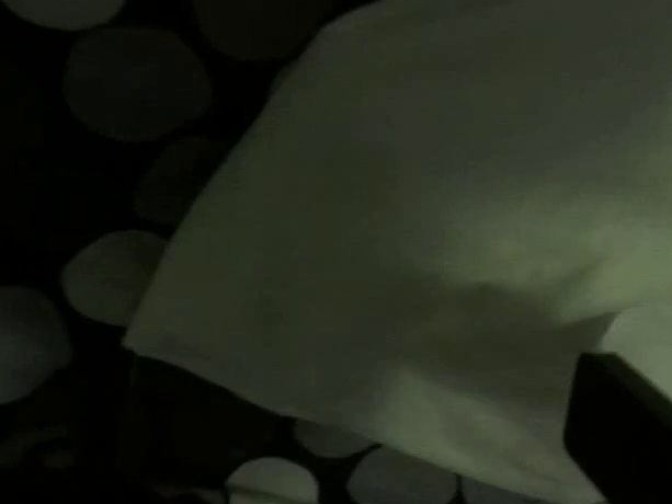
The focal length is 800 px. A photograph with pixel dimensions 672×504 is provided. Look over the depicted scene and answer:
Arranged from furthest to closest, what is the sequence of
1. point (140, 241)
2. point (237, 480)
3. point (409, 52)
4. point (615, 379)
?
1. point (237, 480)
2. point (140, 241)
3. point (409, 52)
4. point (615, 379)

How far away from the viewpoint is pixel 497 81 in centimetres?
21.3

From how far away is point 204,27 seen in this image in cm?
23.4

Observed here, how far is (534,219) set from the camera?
8.76 inches

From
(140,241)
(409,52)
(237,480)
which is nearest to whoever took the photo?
(409,52)

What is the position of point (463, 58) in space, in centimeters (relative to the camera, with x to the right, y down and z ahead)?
(3.1, -4.8, 21.2)

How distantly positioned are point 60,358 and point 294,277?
0.09m

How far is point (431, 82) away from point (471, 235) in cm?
4.1

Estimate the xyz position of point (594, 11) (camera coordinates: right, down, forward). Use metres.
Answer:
(0.062, -0.058, 0.214)

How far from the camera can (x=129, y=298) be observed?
0.842 ft

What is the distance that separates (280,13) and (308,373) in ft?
0.35

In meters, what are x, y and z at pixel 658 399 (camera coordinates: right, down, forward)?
(0.053, 0.025, 0.146)

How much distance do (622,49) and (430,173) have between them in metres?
0.05

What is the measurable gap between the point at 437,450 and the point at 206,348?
0.263 ft

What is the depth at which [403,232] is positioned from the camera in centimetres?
22.1

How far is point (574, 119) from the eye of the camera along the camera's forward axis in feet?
0.71

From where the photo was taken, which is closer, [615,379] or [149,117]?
[615,379]

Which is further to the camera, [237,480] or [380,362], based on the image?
[237,480]

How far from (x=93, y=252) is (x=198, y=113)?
0.06 m

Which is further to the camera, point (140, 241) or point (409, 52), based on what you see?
point (140, 241)

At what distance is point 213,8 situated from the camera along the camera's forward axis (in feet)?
0.76

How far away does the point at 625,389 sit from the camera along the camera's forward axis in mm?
150

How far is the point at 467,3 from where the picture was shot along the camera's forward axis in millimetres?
214
